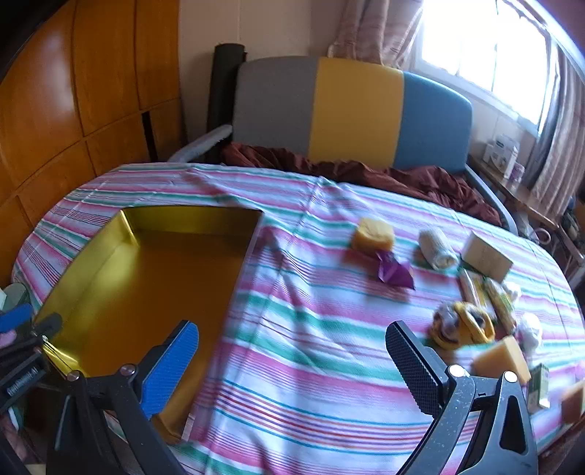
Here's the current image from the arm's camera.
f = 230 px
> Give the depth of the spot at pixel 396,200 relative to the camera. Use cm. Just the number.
43.4
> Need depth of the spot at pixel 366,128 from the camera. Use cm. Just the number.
79.3
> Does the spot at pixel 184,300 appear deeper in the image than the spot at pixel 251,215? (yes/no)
No.
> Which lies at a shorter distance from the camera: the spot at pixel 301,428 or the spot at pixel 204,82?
spot at pixel 301,428
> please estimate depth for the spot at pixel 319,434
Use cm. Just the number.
14.6
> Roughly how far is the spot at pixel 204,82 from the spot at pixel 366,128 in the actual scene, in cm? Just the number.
99.5
